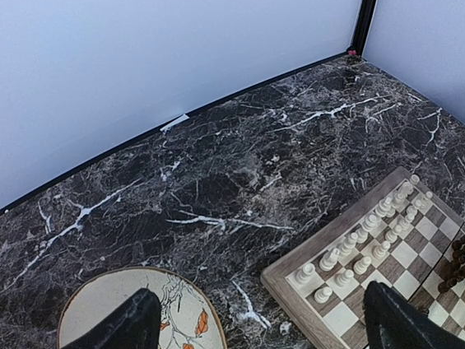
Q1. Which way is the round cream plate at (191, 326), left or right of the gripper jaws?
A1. The answer is left.

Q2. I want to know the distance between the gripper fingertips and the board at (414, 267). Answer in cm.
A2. Looks like 30.2 cm.

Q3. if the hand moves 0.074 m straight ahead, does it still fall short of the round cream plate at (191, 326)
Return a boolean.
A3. True

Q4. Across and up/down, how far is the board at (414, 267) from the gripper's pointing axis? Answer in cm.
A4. Move 19.8 cm right and 16.7 cm down.

